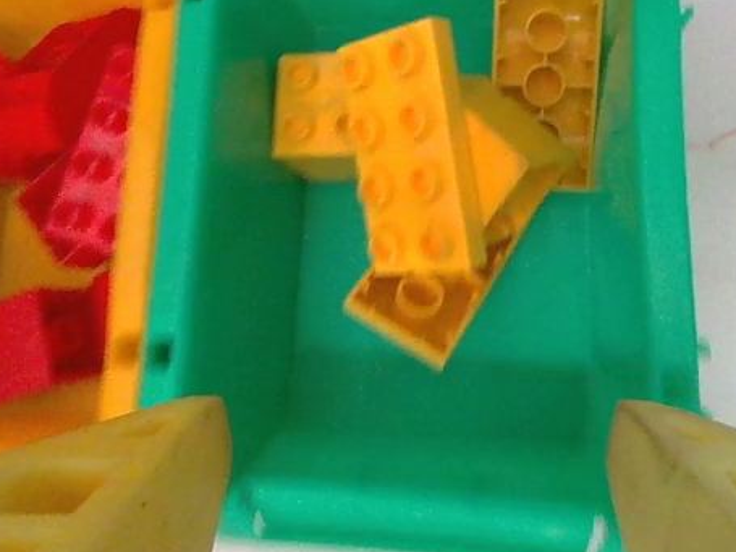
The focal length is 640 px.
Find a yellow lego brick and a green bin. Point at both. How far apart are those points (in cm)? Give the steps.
Yellow lego brick: at (408, 130), depth ≈ 16.2 cm
Green bin: at (366, 449), depth ≈ 19.6 cm
Difference across the image ≈ 9.6 cm
Depth difference = 19.6 − 16.2 = 3.4 cm
Distance = √(difference across the image² + depth difference²) = √(9.6² + 3.4²) = 10.2 cm
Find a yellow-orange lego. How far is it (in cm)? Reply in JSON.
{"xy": [422, 311], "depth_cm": 17.3}
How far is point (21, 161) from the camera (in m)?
0.22
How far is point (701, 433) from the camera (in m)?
0.08
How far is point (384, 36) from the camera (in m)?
0.16
